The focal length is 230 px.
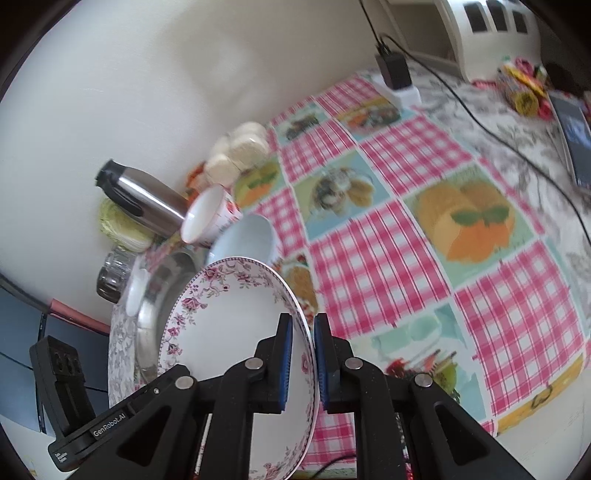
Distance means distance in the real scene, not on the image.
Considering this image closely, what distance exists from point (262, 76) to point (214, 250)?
47.8cm

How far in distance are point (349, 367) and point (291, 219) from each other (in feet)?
0.855

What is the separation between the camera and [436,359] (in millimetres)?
156

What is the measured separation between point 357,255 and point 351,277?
2.5 centimetres

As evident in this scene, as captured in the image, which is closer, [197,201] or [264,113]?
[197,201]

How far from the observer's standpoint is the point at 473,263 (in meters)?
0.166

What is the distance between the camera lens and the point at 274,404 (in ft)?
0.201

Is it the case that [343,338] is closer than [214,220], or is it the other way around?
[343,338]

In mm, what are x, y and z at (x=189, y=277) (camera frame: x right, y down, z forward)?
(-180, 29, 340)

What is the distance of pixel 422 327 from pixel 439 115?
31.0 centimetres

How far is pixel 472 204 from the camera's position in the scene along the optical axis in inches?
7.24

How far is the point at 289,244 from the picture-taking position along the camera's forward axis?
0.299 m

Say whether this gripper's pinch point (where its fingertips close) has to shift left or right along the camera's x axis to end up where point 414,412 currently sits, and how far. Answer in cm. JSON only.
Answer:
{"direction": "right", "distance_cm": 3.6}

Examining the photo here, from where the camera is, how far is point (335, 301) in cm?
23.0

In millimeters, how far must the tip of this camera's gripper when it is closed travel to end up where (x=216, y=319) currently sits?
95

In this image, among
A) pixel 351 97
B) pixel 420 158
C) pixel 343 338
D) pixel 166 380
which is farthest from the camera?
pixel 351 97

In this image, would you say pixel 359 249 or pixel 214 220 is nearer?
pixel 359 249

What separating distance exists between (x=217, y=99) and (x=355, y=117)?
37.7 centimetres

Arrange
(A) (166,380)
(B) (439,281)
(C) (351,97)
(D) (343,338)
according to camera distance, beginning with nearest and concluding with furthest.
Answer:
(A) (166,380), (B) (439,281), (D) (343,338), (C) (351,97)

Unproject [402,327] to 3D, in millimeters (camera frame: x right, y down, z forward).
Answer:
(93, 61, 184)

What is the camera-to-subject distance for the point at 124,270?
609mm

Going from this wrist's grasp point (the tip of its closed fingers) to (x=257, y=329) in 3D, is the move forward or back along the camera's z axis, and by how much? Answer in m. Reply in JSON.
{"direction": "forward", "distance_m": 0.027}

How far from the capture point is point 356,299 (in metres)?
0.219

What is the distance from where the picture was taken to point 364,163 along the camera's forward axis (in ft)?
0.932

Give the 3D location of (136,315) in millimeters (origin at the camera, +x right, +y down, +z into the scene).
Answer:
(-334, 112, 367)

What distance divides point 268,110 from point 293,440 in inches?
26.20

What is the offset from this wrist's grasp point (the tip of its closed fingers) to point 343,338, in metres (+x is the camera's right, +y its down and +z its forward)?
(0.042, 0.040, 0.081)
